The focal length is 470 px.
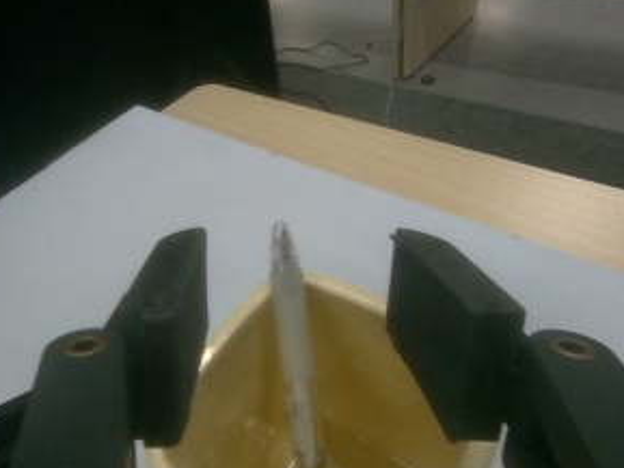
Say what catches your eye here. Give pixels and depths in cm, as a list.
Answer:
- thin grey pen [292,352]: 15.4 cm

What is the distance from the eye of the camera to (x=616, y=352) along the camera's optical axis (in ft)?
0.839

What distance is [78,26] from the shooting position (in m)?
0.895

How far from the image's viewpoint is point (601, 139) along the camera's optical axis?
1418 millimetres

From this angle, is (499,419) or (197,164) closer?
(499,419)

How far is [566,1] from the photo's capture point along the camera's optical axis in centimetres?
203.0

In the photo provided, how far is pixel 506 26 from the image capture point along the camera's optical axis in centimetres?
193.6

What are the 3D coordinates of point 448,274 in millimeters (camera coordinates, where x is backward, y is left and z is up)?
(-84, -23, -7)

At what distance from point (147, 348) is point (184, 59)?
128.3 cm

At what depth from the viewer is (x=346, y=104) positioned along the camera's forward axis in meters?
1.694

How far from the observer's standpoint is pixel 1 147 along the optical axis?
2.628 ft

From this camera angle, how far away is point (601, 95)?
5.092 feet

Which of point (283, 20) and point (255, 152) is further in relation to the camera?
point (283, 20)

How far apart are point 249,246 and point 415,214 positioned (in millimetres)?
119

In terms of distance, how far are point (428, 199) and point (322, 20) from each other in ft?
6.774

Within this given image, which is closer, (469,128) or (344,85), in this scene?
(469,128)

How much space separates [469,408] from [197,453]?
0.348 feet

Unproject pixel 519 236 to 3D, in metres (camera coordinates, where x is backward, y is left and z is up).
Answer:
(-0.314, -0.130, -0.001)
